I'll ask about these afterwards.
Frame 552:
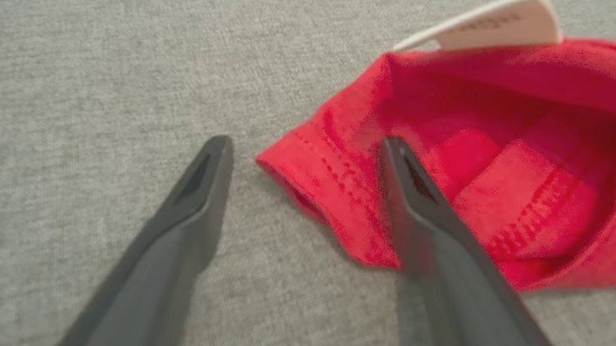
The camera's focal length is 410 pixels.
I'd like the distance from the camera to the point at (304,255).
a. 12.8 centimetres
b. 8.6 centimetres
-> b. 8.6 centimetres
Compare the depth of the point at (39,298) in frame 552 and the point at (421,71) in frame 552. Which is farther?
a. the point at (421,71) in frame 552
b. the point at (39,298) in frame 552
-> a. the point at (421,71) in frame 552
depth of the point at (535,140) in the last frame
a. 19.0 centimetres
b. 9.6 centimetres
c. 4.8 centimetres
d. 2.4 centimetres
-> b. 9.6 centimetres
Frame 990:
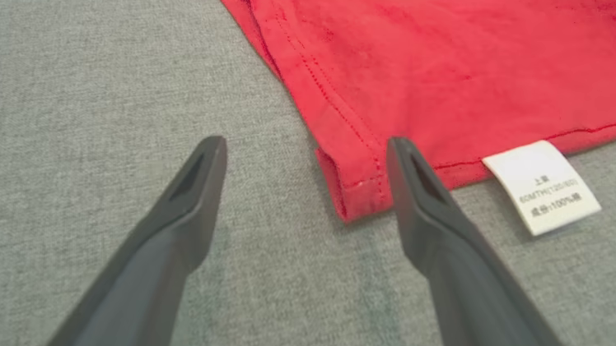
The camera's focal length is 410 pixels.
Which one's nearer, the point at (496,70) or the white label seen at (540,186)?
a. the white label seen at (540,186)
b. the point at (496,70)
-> a. the white label seen at (540,186)
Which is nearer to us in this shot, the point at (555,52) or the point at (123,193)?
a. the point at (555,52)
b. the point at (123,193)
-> b. the point at (123,193)
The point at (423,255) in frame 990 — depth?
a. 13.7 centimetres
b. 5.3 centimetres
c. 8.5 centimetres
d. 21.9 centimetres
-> c. 8.5 centimetres
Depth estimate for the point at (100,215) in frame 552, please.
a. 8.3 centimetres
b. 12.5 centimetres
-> a. 8.3 centimetres
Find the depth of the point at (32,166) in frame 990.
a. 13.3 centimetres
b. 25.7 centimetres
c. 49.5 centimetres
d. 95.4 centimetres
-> a. 13.3 centimetres
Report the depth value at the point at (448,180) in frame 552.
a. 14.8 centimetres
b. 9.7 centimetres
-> b. 9.7 centimetres
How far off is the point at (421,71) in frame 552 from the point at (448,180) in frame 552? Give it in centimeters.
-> 2.7 centimetres
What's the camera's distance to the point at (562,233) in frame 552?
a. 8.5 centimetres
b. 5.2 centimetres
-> a. 8.5 centimetres
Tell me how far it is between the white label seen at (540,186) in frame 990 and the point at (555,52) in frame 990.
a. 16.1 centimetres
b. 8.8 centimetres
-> b. 8.8 centimetres
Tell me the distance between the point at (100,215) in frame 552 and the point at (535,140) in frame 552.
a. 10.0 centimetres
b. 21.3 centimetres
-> a. 10.0 centimetres
